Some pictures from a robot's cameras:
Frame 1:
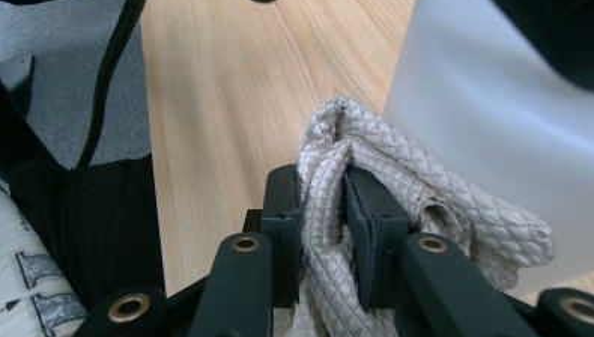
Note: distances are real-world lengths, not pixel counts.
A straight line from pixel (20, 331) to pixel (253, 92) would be 195 millimeters long.
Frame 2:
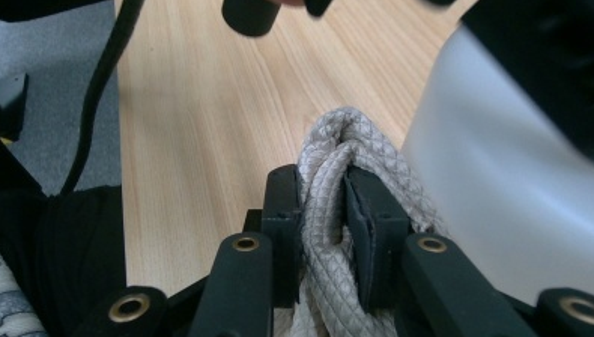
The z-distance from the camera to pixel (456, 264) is 61 millimeters.
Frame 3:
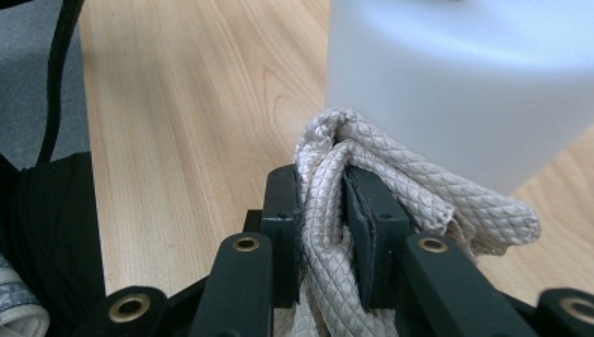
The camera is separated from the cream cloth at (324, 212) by 89 millimeters.
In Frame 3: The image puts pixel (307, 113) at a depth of 213 millimeters.
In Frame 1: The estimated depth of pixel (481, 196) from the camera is 78 millimeters.
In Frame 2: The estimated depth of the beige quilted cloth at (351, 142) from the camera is 99 millimeters.
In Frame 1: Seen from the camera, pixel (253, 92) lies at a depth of 230 millimeters.
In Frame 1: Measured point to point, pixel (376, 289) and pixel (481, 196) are 34 millimeters apart.
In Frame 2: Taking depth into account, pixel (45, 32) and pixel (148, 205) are 1662 millimeters apart.
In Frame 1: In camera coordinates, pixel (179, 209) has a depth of 186 millimeters.
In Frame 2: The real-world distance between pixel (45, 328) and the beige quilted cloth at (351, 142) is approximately 257 millimeters.
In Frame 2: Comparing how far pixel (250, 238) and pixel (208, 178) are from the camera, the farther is pixel (208, 178).
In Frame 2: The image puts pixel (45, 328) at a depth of 223 millimeters.
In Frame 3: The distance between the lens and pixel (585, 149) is 188 millimeters.
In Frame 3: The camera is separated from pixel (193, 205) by 185 millimeters.
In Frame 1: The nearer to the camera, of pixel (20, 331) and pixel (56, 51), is pixel (20, 331).
